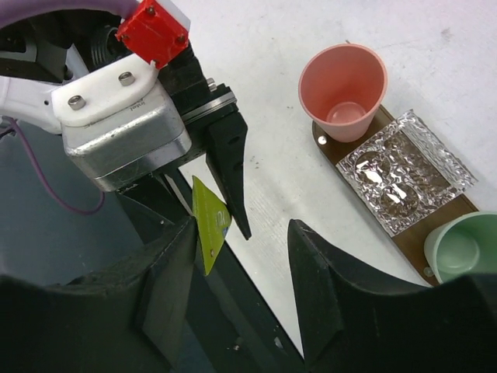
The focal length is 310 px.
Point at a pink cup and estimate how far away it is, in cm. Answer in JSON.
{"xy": [342, 85], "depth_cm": 38.5}
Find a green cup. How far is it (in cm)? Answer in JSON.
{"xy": [461, 246], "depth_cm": 36.8}
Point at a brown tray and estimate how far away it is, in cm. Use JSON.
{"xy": [409, 241], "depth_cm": 38.8}
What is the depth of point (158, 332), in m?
0.083
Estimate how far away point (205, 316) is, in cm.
50.1
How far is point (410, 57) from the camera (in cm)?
43.1
